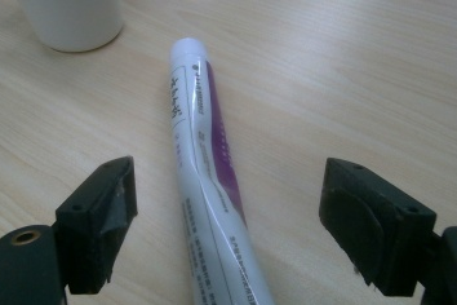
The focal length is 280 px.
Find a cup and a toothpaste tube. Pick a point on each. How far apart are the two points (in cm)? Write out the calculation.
Cup: pixel (76, 25), depth ≈ 20.1 cm
Toothpaste tube: pixel (230, 287), depth ≈ 9.9 cm
Difference in the image plane ≈ 17.3 cm
Depth difference = 20.1 − 9.9 = 10.2 cm
Total distance = √(difference in the image plane² + depth difference²) = √(17.3² + 10.2²) = 20.1 cm
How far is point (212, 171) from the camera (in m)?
0.130
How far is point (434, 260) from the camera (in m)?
0.063
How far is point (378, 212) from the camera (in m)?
0.070
